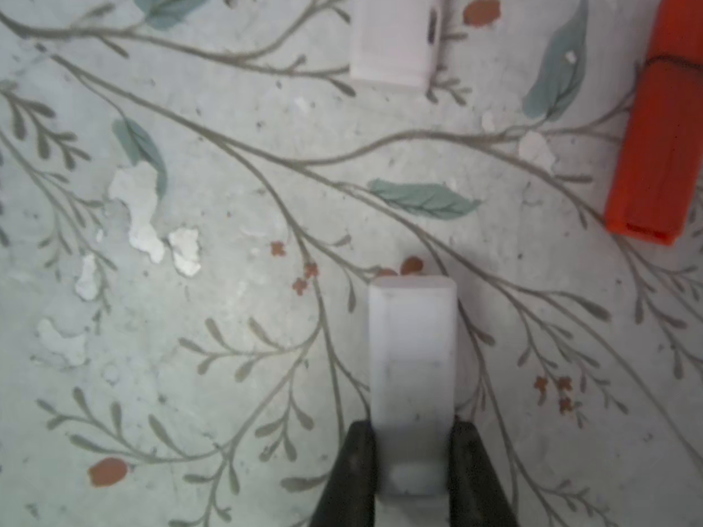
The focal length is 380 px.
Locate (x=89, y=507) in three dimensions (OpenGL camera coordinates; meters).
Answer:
(-0.068, -0.060, -0.119)

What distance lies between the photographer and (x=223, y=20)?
0.311 ft

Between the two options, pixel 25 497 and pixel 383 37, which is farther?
pixel 25 497

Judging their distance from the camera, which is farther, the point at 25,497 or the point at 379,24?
the point at 25,497

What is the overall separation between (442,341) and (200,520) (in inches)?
3.21

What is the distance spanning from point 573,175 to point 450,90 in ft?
0.122

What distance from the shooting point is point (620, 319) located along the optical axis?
3.50 inches

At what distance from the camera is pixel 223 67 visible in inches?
3.80

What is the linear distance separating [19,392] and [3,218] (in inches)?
1.68

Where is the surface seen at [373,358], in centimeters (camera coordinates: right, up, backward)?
(0.6, -2.1, -9.0)

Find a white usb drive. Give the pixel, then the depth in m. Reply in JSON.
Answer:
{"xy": [410, 356], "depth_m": 0.088}

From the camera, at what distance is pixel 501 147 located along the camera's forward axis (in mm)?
88

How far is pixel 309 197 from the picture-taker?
0.098 metres

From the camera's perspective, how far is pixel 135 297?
0.109m

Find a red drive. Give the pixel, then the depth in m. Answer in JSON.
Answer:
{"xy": [675, 118], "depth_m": 0.073}

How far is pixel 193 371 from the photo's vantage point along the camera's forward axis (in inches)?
4.29

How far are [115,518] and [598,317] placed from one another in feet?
0.454

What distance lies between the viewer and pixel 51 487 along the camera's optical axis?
0.120 meters
